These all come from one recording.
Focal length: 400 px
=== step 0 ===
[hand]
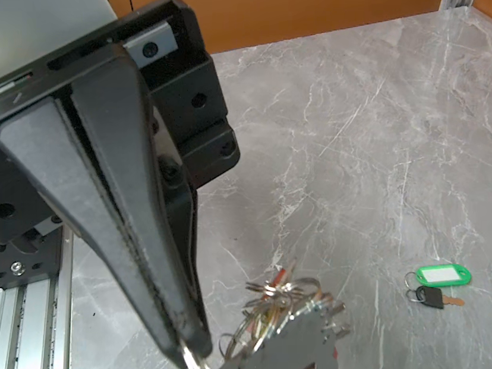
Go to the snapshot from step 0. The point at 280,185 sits 462 mm from the camera.
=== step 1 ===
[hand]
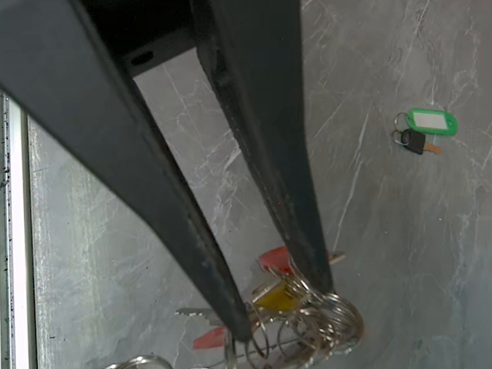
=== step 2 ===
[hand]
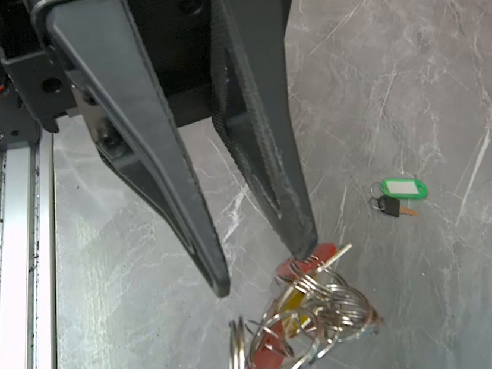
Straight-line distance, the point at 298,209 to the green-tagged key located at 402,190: 340 mm.
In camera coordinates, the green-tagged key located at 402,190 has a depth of 414 mm.
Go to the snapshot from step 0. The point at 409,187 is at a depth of 455 mm.
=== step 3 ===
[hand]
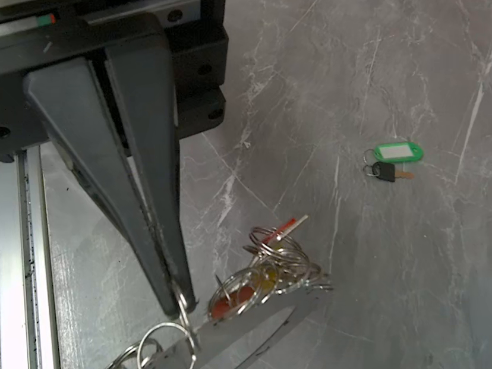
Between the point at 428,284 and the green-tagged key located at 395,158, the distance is 116 mm.
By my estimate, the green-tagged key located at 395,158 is 400 mm from the camera.
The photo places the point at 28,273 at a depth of 342 mm.
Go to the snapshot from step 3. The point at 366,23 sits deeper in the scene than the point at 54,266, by 140 mm.
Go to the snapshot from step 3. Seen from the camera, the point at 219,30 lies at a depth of 160 mm.
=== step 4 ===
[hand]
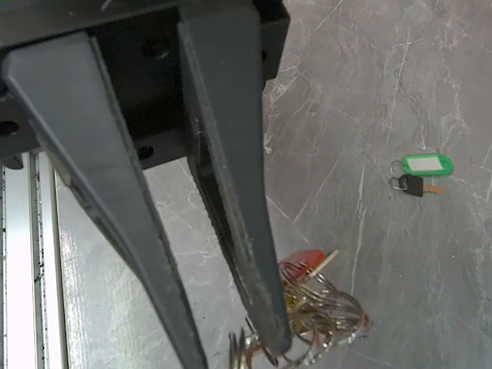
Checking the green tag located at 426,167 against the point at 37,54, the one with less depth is the point at 37,54.
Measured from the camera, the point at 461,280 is 346 mm away.
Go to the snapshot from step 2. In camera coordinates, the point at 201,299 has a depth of 346 mm.
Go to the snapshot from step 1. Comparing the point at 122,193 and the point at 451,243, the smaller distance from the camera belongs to the point at 122,193.
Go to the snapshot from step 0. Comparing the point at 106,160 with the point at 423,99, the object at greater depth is the point at 423,99.
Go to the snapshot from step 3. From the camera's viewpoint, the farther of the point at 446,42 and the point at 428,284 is the point at 446,42.
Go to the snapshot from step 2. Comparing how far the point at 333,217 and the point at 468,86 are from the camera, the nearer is the point at 333,217.
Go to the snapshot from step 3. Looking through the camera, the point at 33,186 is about 370 mm away.
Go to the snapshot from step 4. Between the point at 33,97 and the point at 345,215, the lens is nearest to the point at 33,97.
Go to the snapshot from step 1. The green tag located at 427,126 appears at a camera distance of 360 mm.
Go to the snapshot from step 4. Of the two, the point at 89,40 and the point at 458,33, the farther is the point at 458,33.
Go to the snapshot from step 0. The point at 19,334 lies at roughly 366 mm from the camera.
